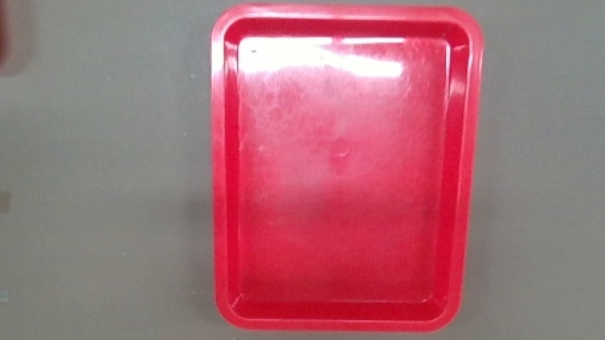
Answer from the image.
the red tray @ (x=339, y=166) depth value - 0.55 meters
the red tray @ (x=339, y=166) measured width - 0.26 meters
